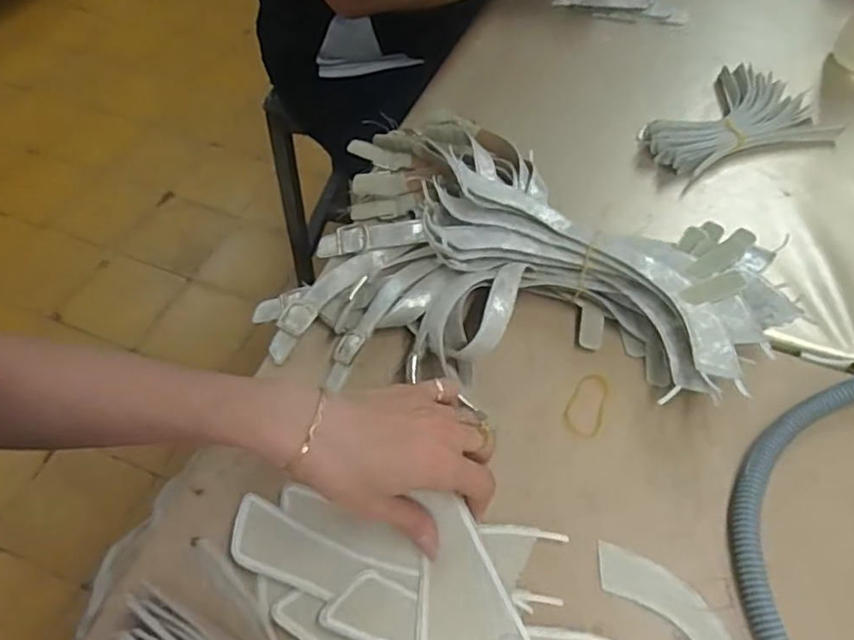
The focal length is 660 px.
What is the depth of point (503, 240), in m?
0.491
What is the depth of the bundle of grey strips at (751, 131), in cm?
66.6
